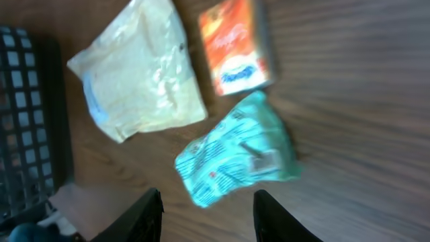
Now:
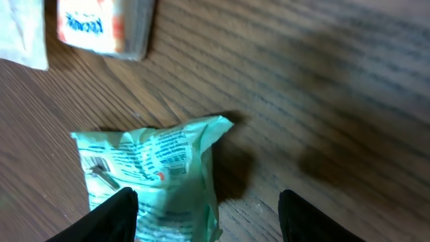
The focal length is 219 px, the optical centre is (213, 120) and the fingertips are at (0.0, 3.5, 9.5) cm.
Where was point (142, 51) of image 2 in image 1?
[275, 75]
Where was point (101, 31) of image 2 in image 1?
[251, 72]
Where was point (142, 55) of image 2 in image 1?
[275, 78]
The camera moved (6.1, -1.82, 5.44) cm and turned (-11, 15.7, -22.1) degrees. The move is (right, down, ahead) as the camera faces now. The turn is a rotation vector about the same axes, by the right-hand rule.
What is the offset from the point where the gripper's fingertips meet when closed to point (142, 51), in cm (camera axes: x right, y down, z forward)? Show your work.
Same point in image 1: (275, 75)
Lens distortion: small
Without the rotation = (275, 75) rotated by (11, -15.7, 22.1) degrees = (236, 49)
Disparity in x = 236 - 142 = 94 px
Pixels from centre = 236 - 213 = 23 px
Depth = (focal length * move right - pixels from centre * move ahead) / disparity = (219 * 6.1 - 23 * 5.44) / 94 = (1335.9 - 125.12) / 94 = 1210.78 / 94 = 12.9 cm
Right of the camera = (x - centre x) * depth / focal length = (142 - 213) * 12.9 / 219 = -4.2 cm
Down from the camera = (y - centre y) * depth / focal length = (51 - 120) * 12.9 / 219 = -4.1 cm
From the fingertips = (right, down, depth) - fingertips = (-4.2, -4.1, 12.9) - (0.0, 3.5, 9.5) = (-4.2, -7.6, 3.4) cm
Would the fingertips close on that exact spot? no
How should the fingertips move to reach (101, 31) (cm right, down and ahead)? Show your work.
Same point in image 1: (251, 72)
Lens distortion: small
Without the rotation = (251, 72) rotated by (11, -15.7, 22.1) degrees = (216, 35)
Disparity in x = 216 - 101 = 115 px
Pixels from centre = 216 - 213 = 3 px
Depth = (focal length * move right - pixels from centre * move ahead) / disparity = (219 * 6.1 - 3 * 5.44) / 115 = (1335.9 - 16.32) / 115 = 1319.58 / 115 = 11.5 cm
Right of the camera = (x - centre x) * depth / focal length = (101 - 213) * 11.5 / 219 = -5.9 cm
Down from the camera = (y - centre y) * depth / focal length = (31 - 120) * 11.5 / 219 = -4.7 cm
From the fingertips = (right, down, depth) - fingertips = (-5.9, -4.7, 11.5) - (0.0, 3.5, 9.5) = (-5.9, -8.2, 2.0) cm
Would the fingertips close on that exact spot? no
